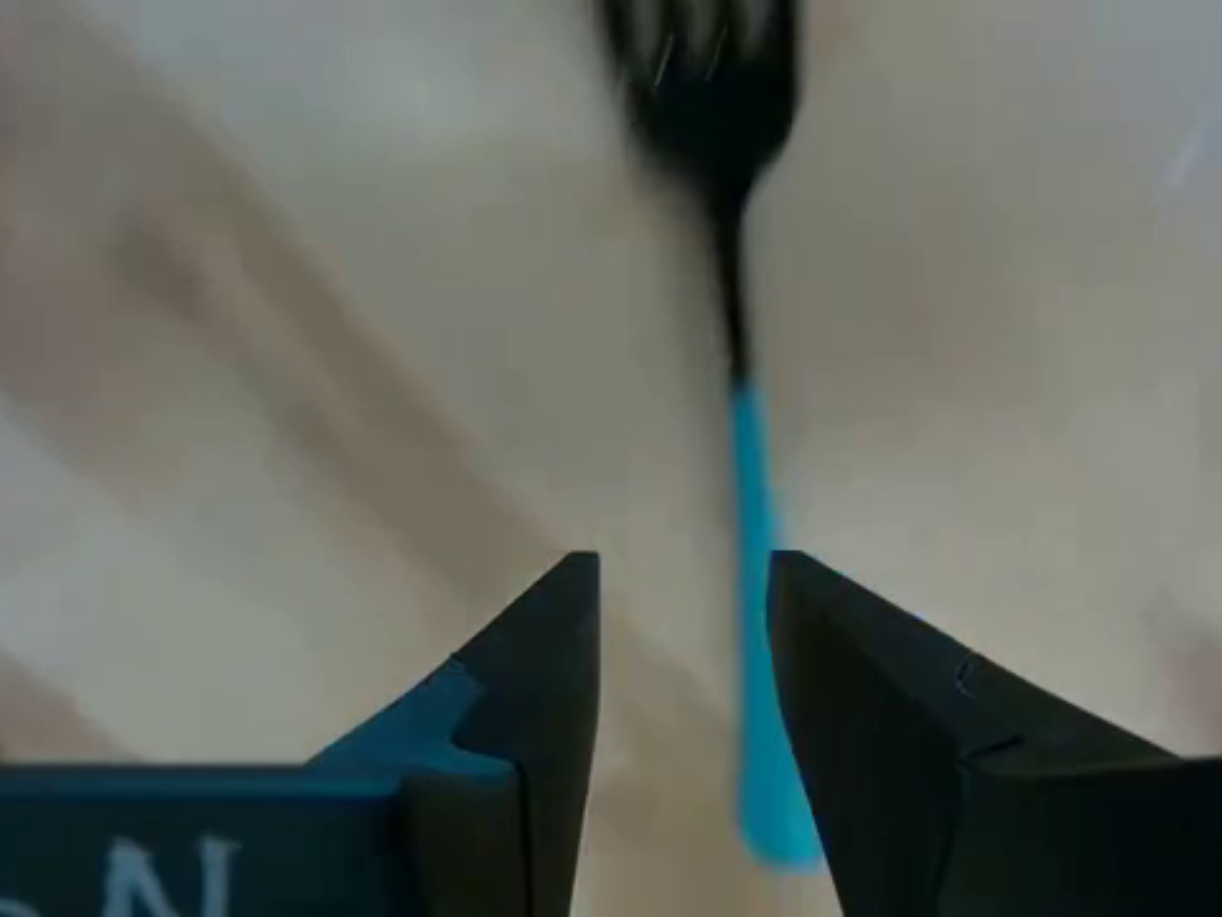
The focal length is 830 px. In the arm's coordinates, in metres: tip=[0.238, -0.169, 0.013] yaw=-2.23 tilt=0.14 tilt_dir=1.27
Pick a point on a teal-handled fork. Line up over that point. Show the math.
Teal-handled fork: at (742, 406)
Going straight down, the gripper lands at: (710, 530)
Offset right in the picture ≈ 0.003 m
Offset up in the picture ≈ 0.020 m
Picture right, in the arm's axes = (cos(yaw), sin(yaw)) = (cos(-2.23), sin(-2.23)) = (-0.612, -0.790)
Picture up, in the arm's axes = (-sin(yaw), cos(yaw)) = (0.790, -0.612)
Move = offset right × picture right + offset up × picture up = 0.003 × (-0.612, -0.790) + 0.020 × (0.790, -0.612) = (0.014, -0.015) m
Target = tip + move = (0.238, -0.169) + (0.014, -0.015) = (0.252, -0.184) m
Distance to move = √(0.014² + (-0.015)²) = 0.021 m
Lined up before moving (within 0.02 m)? 0.021 ≥ 0.02, so no
